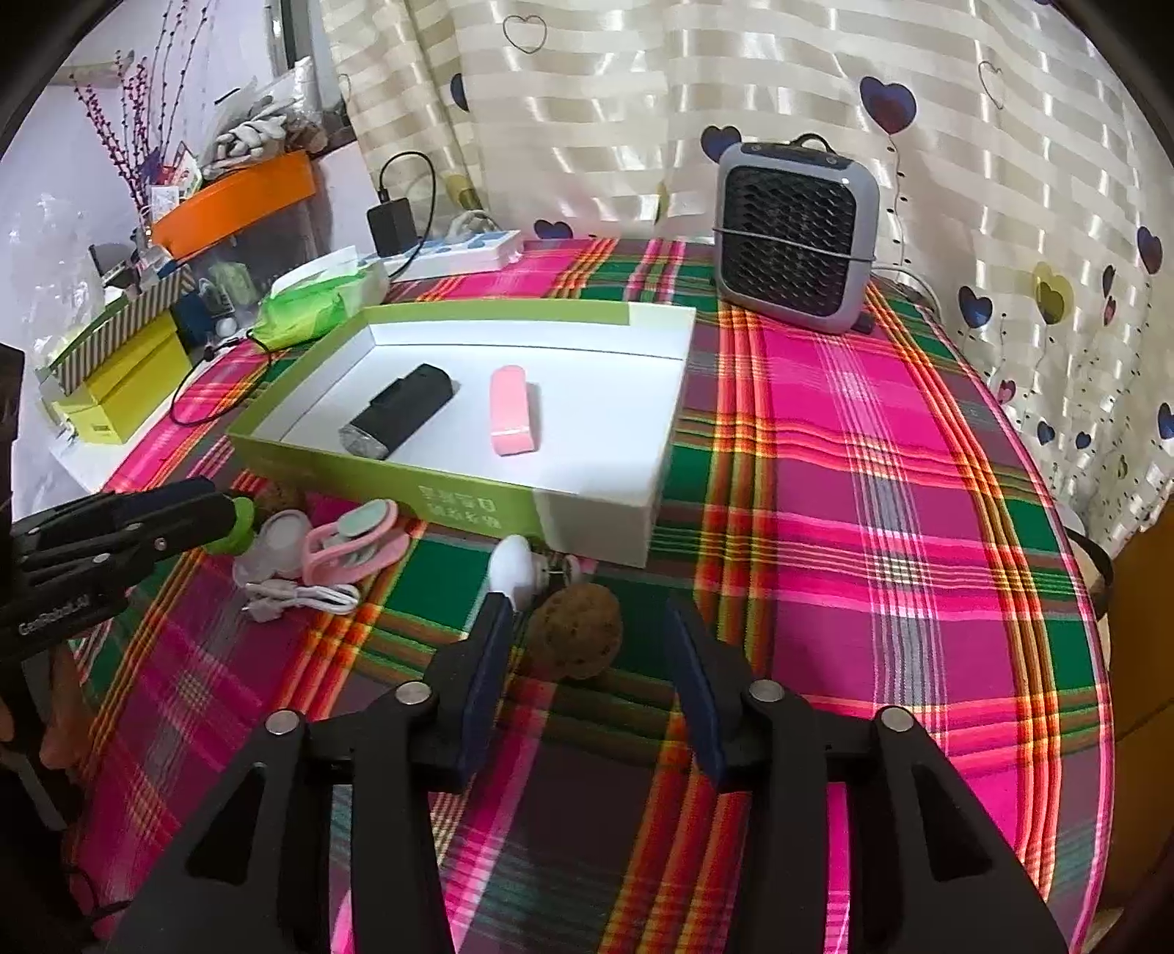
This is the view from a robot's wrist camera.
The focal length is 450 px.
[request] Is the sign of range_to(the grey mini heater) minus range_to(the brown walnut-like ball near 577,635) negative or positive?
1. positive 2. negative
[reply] 1
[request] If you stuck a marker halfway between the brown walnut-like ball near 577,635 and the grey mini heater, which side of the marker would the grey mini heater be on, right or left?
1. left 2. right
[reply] 2
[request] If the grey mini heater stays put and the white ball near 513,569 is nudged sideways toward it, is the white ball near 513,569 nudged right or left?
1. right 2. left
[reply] 1
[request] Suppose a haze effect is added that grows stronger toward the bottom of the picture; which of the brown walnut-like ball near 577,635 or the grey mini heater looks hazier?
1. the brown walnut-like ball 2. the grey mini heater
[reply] 1
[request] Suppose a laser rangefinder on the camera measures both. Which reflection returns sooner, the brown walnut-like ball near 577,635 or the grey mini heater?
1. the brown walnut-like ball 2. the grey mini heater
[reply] 1
